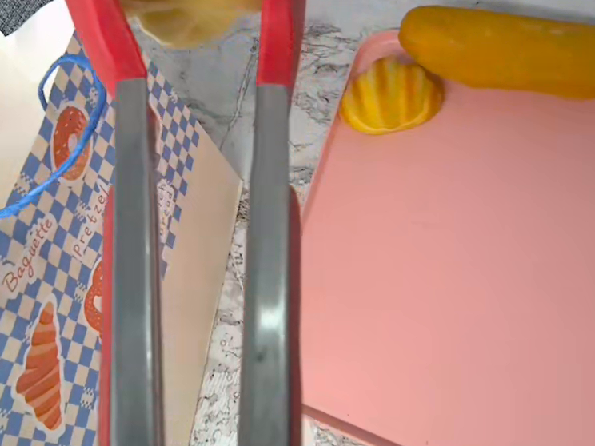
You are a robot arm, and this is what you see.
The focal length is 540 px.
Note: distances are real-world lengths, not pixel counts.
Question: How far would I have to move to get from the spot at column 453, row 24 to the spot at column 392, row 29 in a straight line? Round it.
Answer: roughly 4 inches

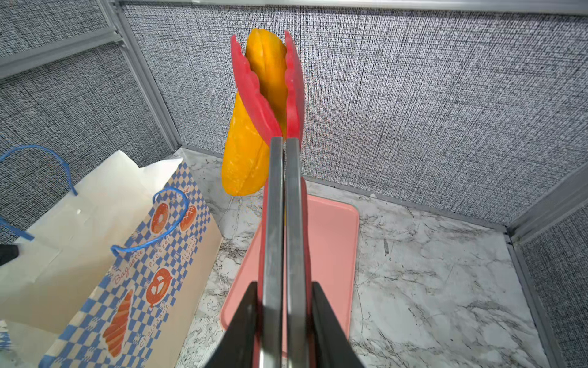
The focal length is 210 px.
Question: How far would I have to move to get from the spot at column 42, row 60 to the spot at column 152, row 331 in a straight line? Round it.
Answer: roughly 25 inches

